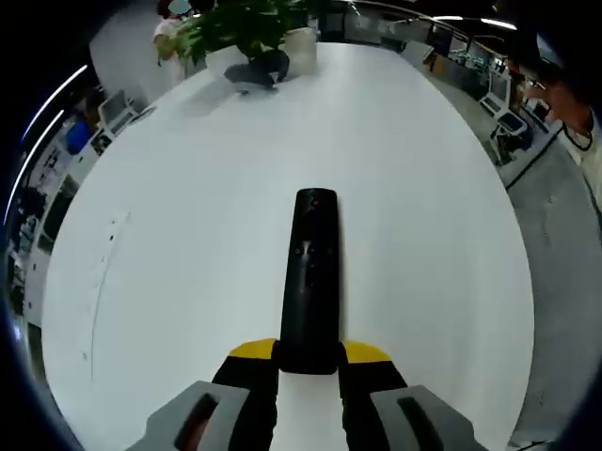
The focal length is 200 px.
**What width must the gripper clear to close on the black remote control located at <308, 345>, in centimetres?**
Looks like 3.5 cm.

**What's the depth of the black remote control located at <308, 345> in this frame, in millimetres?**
Around 107 mm.

